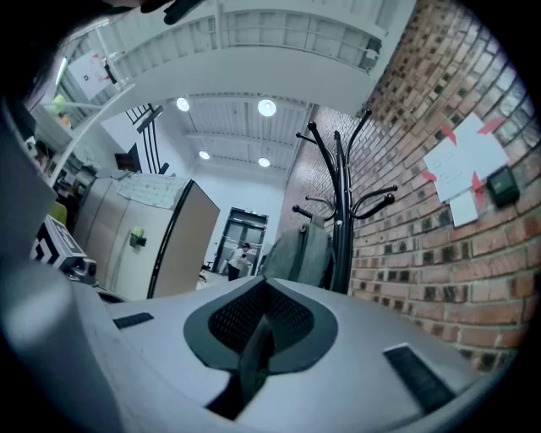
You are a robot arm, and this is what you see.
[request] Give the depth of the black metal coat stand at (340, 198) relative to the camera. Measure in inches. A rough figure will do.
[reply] 12 in
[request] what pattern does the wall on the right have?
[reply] reddish-brown brickwork
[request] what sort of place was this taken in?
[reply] it's indoors, in a big room with a high white ceiling.
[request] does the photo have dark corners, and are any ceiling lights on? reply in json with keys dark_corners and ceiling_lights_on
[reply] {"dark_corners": true, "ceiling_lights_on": true}
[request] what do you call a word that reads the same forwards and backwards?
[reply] a palindrome
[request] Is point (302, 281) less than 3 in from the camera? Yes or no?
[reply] No
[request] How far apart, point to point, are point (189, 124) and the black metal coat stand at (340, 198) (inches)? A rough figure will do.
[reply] 234 in
